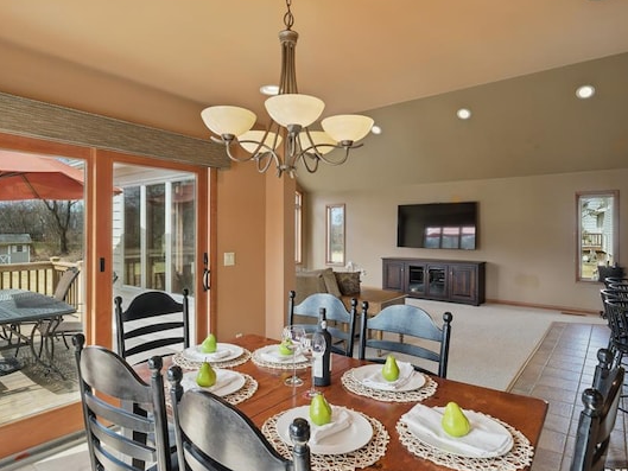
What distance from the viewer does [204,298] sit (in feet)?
11.8

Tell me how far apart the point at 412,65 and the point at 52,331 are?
316 centimetres

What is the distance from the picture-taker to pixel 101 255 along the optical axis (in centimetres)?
283

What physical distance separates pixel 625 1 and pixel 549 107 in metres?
4.18

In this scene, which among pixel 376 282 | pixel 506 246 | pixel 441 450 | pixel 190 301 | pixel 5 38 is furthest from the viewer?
pixel 376 282

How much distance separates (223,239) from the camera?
3.71 metres

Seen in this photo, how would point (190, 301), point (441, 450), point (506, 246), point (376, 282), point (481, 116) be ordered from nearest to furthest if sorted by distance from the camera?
point (441, 450)
point (190, 301)
point (481, 116)
point (506, 246)
point (376, 282)

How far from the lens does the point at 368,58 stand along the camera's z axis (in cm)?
269

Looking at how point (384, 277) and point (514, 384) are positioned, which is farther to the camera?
point (384, 277)

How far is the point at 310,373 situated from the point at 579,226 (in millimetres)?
7196

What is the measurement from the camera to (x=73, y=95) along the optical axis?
2616 mm

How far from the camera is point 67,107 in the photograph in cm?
256

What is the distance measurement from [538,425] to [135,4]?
2.52 metres

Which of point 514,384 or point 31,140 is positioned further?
point 514,384

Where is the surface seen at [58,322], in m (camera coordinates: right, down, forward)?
(-1.83, 0.62, 2.75)

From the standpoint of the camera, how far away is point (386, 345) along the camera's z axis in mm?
2187

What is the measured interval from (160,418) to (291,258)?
2956mm

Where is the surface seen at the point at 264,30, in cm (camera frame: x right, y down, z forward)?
(-29, -118, 228)

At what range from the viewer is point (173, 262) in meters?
3.44

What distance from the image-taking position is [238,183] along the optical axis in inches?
150

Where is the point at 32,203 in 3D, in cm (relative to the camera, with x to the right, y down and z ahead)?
(-190, -22, 259)

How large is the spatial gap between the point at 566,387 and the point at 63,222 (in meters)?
4.44

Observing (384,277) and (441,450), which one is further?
(384,277)
